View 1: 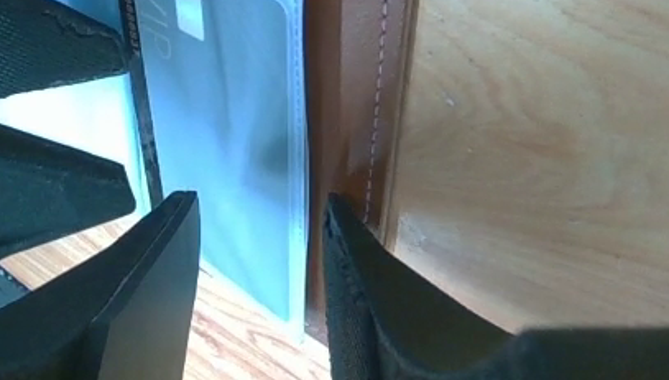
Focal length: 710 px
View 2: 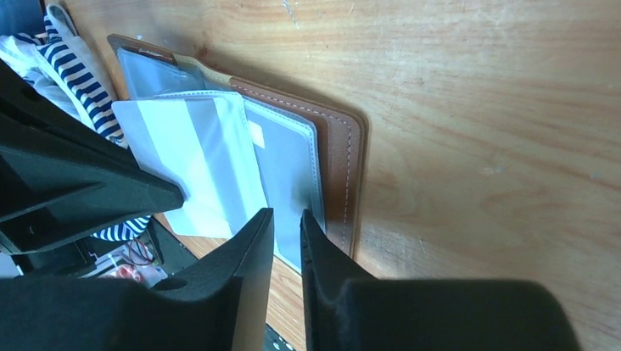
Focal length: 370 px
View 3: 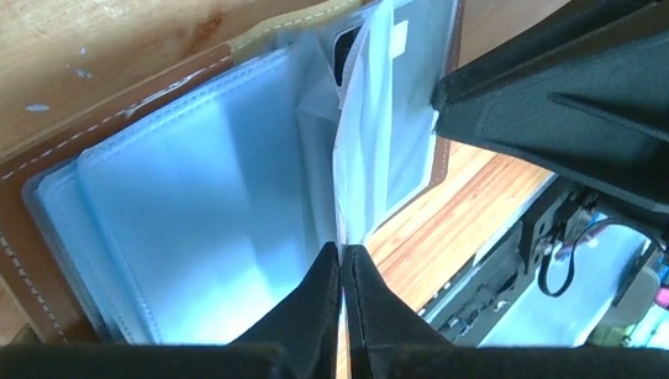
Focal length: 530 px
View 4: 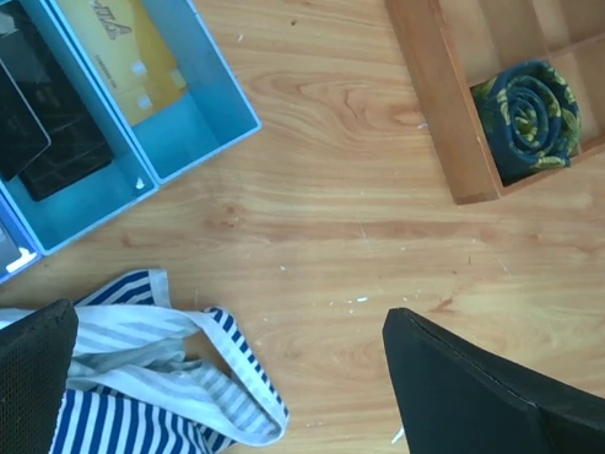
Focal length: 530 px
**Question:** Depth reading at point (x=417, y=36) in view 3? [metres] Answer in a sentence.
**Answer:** The camera is separated from point (x=417, y=36) in view 3 by 0.165 m.

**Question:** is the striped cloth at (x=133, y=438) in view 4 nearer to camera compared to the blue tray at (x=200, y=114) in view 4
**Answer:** yep

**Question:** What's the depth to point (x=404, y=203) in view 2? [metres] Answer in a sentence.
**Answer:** From the lens, point (x=404, y=203) in view 2 is about 0.117 m away.

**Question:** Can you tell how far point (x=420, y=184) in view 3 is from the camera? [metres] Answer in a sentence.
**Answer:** Relative to the camera, point (x=420, y=184) in view 3 sits at a depth of 0.207 m.

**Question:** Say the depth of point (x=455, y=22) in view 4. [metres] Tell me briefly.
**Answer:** Point (x=455, y=22) in view 4 is at a depth of 0.470 m.

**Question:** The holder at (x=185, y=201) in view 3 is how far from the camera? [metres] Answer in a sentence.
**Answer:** Seen from the camera, the holder at (x=185, y=201) in view 3 lies at a depth of 0.126 m.

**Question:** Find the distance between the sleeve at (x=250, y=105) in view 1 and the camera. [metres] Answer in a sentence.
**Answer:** The sleeve at (x=250, y=105) in view 1 appears at a camera distance of 0.145 m.

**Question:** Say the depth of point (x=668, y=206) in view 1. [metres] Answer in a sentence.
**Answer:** The z-distance from the camera to point (x=668, y=206) in view 1 is 0.109 m.

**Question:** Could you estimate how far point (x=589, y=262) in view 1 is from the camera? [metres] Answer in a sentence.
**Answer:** Point (x=589, y=262) in view 1 appears at a camera distance of 0.124 m.

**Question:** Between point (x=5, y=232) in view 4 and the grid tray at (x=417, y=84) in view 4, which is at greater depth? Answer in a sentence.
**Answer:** Between point (x=5, y=232) in view 4 and the grid tray at (x=417, y=84) in view 4, the greater distance from the camera belongs to the grid tray at (x=417, y=84) in view 4.

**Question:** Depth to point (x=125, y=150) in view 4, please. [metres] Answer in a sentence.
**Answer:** The camera sees point (x=125, y=150) in view 4 at a depth of 0.305 m.

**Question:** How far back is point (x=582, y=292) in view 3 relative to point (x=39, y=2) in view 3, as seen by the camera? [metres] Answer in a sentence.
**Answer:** Point (x=582, y=292) in view 3 sits deeper in the scene than point (x=39, y=2) in view 3, by 0.518 m.

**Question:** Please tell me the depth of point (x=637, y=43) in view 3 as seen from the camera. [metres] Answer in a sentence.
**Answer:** Point (x=637, y=43) in view 3 lies at roughly 0.143 m from the camera.

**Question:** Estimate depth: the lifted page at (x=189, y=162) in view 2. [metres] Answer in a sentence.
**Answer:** The distance from the camera to the lifted page at (x=189, y=162) in view 2 is 0.164 m.

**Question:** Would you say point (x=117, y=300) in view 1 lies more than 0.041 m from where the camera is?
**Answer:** yep

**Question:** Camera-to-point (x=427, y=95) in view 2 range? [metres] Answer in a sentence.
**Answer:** Point (x=427, y=95) in view 2 has a depth from the camera of 0.094 m.

